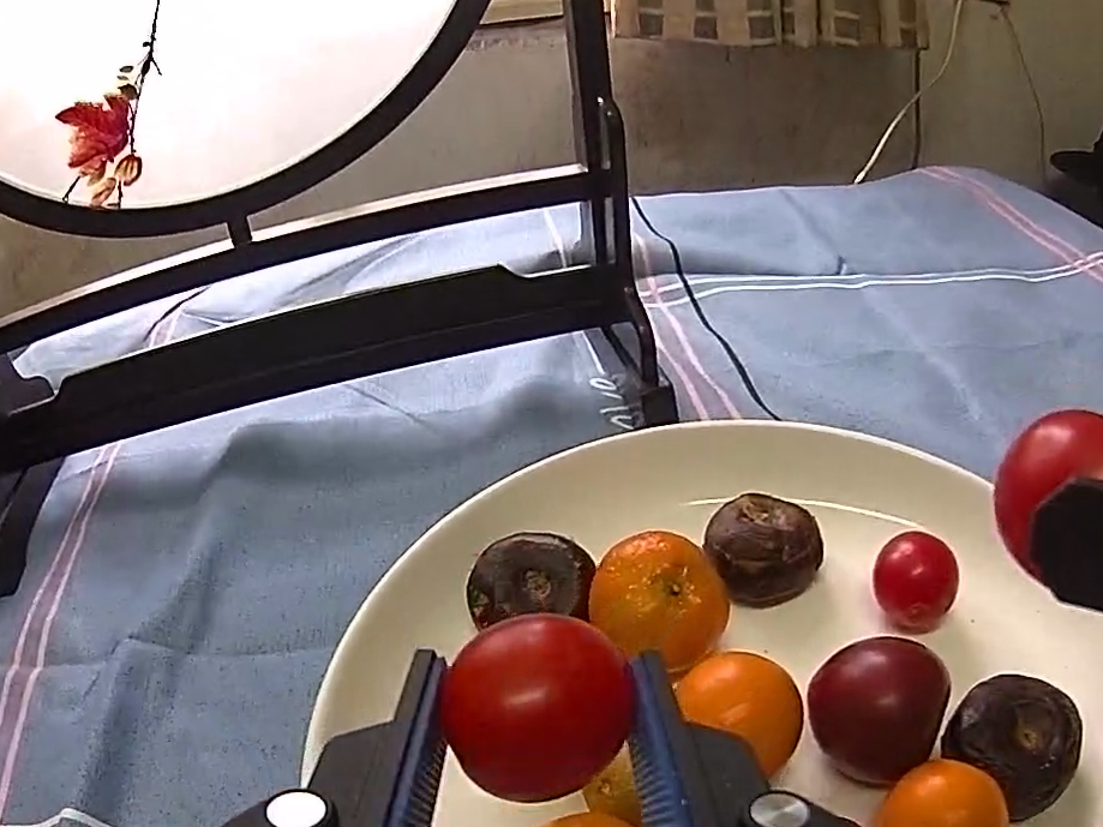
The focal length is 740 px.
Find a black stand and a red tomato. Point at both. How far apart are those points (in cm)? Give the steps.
Black stand: pixel (21, 425), depth ~ 32.8 cm
Red tomato: pixel (534, 701), depth ~ 10.3 cm
Gap across the image ~ 28.5 cm
Depth gap = 32.8 - 10.3 = 22.5 cm
Straight-line distance = sqrt(gap across the image**2 + depth gap**2) = sqrt(28.5**2 + 22.5**2) = 36.3 cm
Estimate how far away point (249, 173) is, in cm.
28.7
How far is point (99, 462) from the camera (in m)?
0.36
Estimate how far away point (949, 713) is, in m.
0.20
